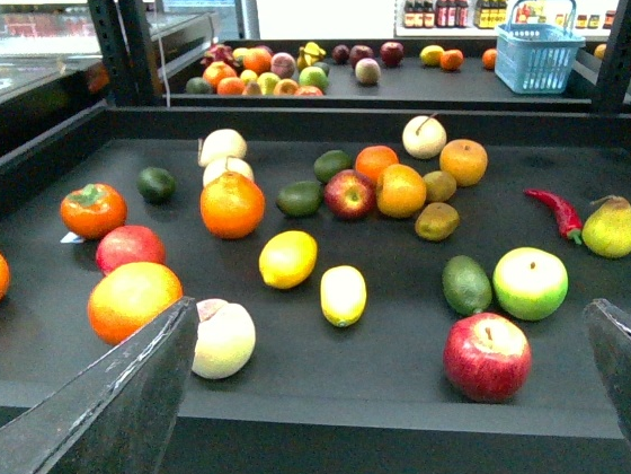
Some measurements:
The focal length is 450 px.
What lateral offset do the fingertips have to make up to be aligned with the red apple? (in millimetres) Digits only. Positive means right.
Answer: 117
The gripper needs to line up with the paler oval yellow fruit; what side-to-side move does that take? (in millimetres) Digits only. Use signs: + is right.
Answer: -19
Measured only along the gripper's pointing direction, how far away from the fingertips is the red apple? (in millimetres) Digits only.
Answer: 218
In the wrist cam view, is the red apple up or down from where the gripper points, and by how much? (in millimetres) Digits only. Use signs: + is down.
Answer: 253
